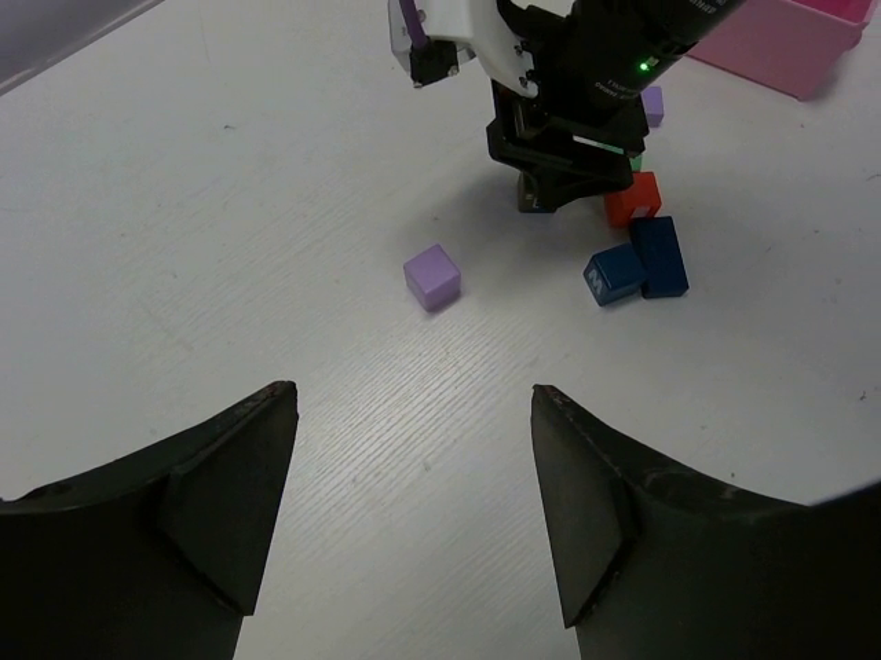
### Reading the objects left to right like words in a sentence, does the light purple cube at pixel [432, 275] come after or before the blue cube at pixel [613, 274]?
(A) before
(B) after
A

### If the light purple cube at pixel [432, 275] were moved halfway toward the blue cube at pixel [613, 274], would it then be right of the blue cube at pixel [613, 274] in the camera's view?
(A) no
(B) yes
A

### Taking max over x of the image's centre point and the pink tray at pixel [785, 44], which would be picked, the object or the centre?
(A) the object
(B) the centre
A

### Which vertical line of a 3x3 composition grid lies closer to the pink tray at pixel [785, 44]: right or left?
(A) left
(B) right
B

